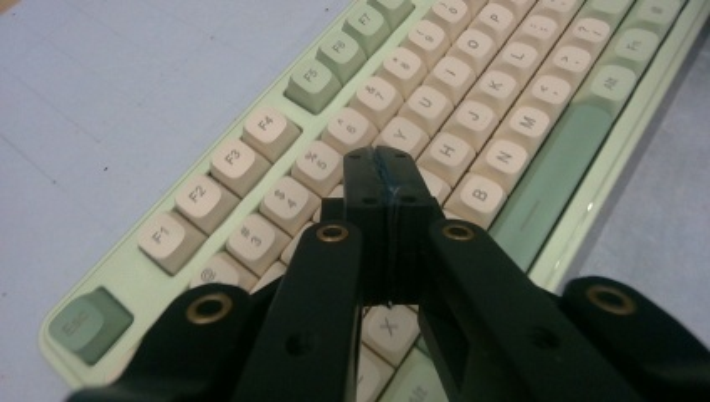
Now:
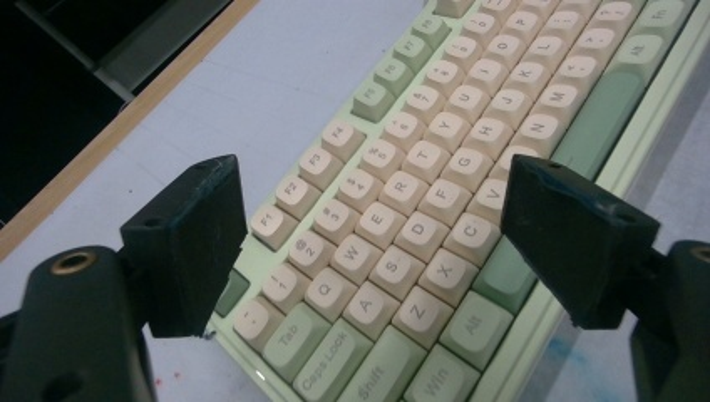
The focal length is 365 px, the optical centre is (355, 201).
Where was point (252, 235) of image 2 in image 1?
[139, 250]
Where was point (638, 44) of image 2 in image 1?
[612, 75]
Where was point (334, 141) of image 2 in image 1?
[260, 135]
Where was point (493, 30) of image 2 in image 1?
[463, 22]
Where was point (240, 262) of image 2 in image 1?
[120, 286]
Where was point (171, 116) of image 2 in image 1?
[25, 40]
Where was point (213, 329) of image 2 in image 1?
[75, 379]
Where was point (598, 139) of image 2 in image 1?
[565, 183]
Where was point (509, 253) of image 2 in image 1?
hidden
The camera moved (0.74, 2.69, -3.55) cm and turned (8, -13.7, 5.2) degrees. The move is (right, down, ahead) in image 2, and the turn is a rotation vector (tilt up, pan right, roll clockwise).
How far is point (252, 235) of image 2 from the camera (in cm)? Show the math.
Same point in image 1: (139, 250)
Lens distortion: small
With the camera's turn undone = (139, 250) rotated by (-8, 13.7, -5.2) degrees = (246, 310)
Parallax in y = 310 - 235 = 75 px
Pixels from centre = 310 - 201 = 109 px
Depth = (focal length × move down - pixels from centre × move ahead) / parallax = (365 × 2.69 - 109 × (-3.55)) / 75 = (981.85 - (-386.95)) / 75 = 1368.8 / 75 = 18.3 cm
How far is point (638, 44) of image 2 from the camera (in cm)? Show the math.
Same point in image 1: (612, 75)
Lens distortion: small
With the camera's turn undone = (612, 75) rotated by (-8, 13.7, -5.2) degrees = (740, 77)
Parallax in x = 740 - 638 = 102 px
Pixels from centre = 740 - 355 = 385 px
Depth = (focal length × move right - pixels from centre × move ahead) / parallax = (365 × 0.74 - 385 × (-3.55)) / 102 = (270.1 - (-1366.75)) / 102 = 1636.85 / 102 = 16.0 cm
